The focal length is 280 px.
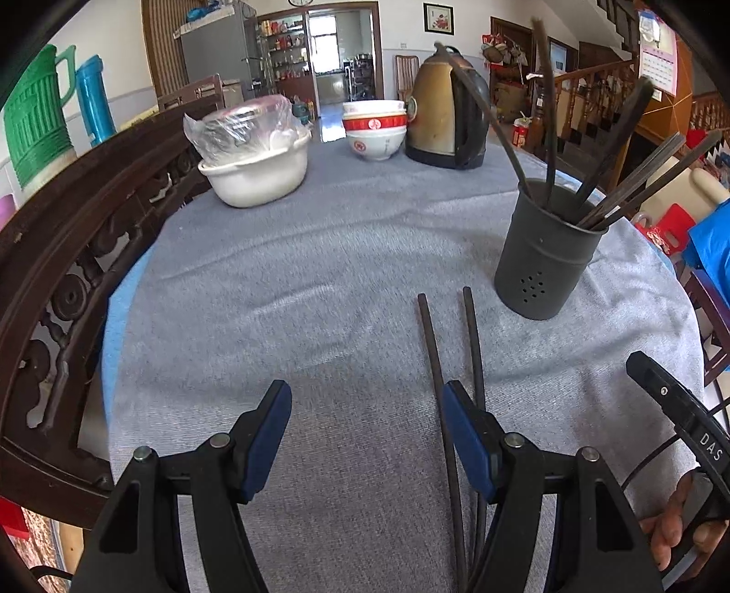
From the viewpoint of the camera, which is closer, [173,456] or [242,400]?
[173,456]

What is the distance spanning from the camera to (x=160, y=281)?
0.928 feet

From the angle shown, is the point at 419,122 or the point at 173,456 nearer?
the point at 173,456

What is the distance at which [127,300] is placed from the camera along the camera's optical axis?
10.38 inches

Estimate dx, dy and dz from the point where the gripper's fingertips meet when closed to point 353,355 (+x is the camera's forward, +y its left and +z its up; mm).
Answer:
(77, 8, 3)

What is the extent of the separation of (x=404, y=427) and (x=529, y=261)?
0.501ft

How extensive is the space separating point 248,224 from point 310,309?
193 millimetres

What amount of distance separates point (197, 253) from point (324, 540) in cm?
34.3

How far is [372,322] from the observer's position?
0.227m

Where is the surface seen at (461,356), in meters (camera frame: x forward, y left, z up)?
(0.201, -0.073, -0.032)

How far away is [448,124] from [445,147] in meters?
0.042

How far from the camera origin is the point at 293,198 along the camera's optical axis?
383 millimetres

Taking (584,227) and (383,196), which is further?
(383,196)

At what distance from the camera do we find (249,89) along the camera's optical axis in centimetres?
179.1

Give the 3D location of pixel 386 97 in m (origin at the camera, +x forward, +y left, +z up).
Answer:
(3.454, -0.354, 3.402)

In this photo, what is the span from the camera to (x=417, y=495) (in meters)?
0.140

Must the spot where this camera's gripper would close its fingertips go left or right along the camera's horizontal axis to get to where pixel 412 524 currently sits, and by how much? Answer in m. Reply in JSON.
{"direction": "right", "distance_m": 0.028}

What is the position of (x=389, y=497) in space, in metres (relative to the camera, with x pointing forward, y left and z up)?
(0.140, -0.015, -0.110)

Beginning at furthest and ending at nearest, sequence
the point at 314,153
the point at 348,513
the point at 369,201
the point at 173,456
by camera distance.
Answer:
1. the point at 314,153
2. the point at 369,201
3. the point at 348,513
4. the point at 173,456

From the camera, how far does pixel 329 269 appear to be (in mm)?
271

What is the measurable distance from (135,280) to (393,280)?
34.2cm

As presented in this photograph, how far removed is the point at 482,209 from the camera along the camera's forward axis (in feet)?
1.098

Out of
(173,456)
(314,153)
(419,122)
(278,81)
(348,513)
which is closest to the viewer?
(173,456)

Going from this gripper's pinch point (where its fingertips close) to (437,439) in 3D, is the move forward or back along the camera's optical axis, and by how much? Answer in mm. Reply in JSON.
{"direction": "forward", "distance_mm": 31}

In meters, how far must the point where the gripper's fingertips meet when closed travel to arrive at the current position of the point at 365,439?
0.058

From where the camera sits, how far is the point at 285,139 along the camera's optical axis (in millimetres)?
317

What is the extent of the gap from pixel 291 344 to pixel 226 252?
17.2 cm
